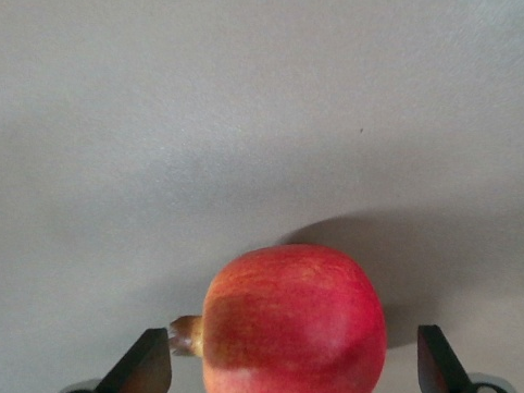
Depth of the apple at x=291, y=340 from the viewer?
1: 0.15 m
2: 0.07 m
1
